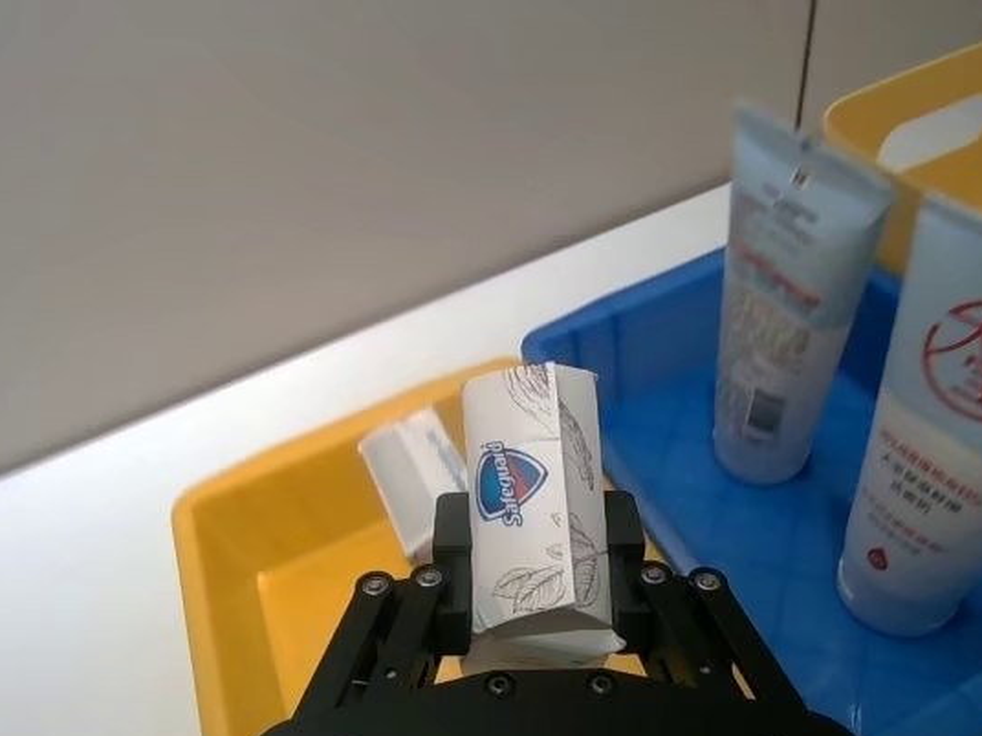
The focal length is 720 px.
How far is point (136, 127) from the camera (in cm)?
35.2
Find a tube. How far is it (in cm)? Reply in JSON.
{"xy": [808, 211], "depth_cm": 24.2}
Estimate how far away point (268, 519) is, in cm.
35.1
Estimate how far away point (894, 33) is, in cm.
57.6
